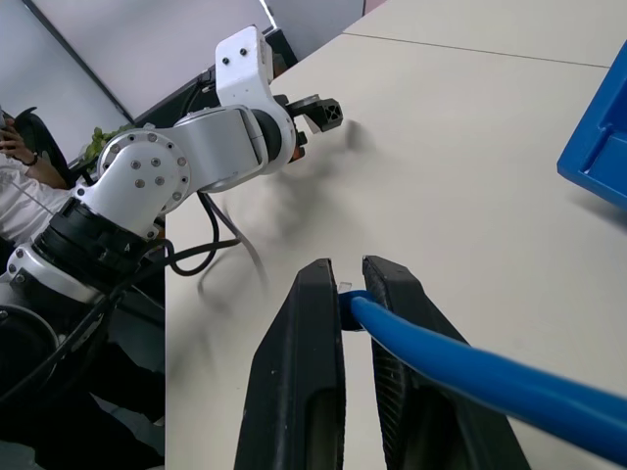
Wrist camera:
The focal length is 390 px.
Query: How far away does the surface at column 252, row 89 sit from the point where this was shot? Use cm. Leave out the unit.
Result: 30.8
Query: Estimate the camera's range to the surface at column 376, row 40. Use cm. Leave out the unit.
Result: 56.3
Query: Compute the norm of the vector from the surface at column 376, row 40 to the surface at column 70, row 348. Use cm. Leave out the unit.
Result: 54.2
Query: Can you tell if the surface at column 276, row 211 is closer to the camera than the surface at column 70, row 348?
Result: no
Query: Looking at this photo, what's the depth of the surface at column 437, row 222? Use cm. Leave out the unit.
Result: 26.1
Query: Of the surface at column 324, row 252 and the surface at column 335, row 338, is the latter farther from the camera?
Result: no
